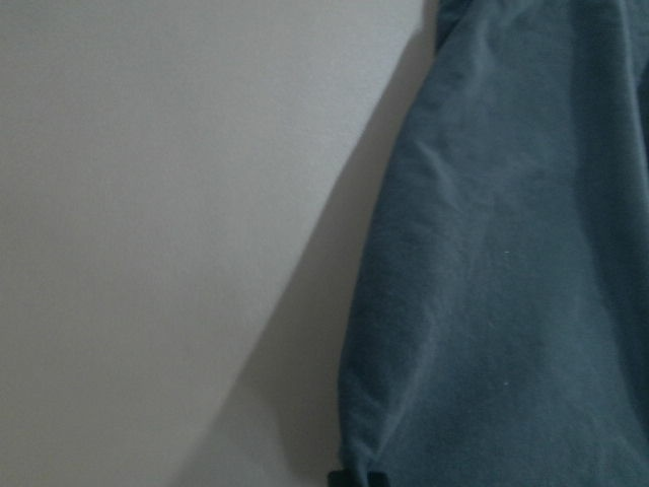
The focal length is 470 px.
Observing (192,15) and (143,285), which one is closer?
(143,285)

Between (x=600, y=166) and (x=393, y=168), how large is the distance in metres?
0.128

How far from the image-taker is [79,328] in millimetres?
165

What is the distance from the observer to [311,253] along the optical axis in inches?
8.10

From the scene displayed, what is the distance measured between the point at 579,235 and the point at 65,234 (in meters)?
0.238

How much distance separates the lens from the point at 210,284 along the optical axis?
0.185m

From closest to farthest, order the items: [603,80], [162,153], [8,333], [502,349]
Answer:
[8,333], [162,153], [502,349], [603,80]

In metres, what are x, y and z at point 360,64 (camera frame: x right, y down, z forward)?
(0.017, -0.089, 0.232)

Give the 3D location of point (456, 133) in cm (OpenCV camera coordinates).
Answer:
(6.4, -5.5, 23.0)

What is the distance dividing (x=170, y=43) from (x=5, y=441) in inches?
6.26

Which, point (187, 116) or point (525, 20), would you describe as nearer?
point (187, 116)

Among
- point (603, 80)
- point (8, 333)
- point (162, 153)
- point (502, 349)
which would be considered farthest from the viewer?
point (603, 80)

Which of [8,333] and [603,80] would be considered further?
[603,80]

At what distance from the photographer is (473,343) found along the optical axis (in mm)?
208

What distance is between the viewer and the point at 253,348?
188 millimetres

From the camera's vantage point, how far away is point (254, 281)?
0.193m

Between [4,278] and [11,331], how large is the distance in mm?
18

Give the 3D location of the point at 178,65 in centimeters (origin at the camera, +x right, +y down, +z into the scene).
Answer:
(-6.0, -7.5, 19.4)

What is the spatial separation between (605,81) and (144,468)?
0.298 meters

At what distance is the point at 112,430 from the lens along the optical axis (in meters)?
0.163

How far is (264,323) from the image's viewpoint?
192 mm

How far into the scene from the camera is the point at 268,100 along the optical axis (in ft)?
0.682

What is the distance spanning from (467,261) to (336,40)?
122mm
